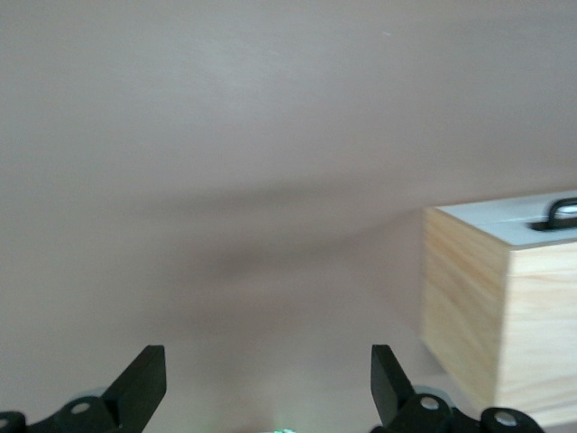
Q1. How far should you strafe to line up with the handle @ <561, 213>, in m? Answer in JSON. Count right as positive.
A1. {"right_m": 0.339}

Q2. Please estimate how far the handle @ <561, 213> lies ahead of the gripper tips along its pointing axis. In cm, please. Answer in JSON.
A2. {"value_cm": 26.4}

